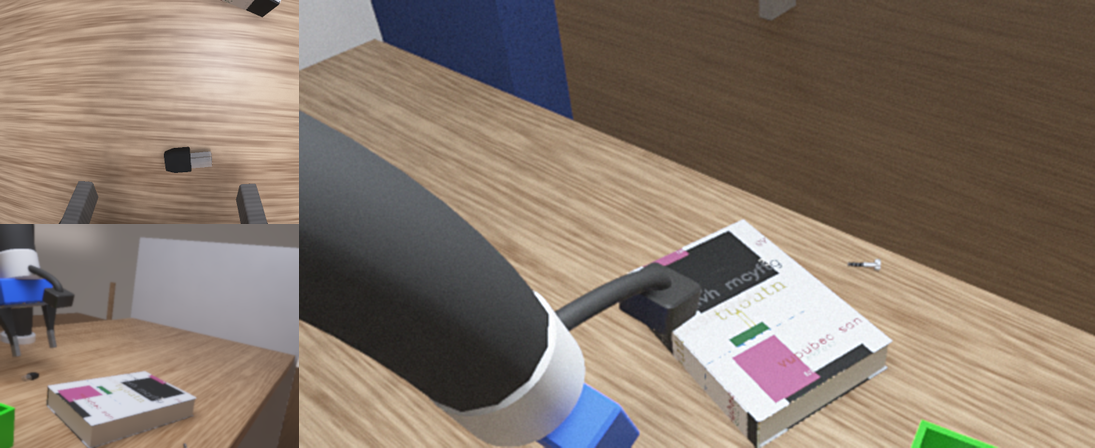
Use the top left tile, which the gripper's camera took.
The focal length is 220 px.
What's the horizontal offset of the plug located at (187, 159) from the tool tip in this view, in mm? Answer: 12mm right
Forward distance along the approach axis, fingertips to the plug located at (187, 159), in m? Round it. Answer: 0.04m
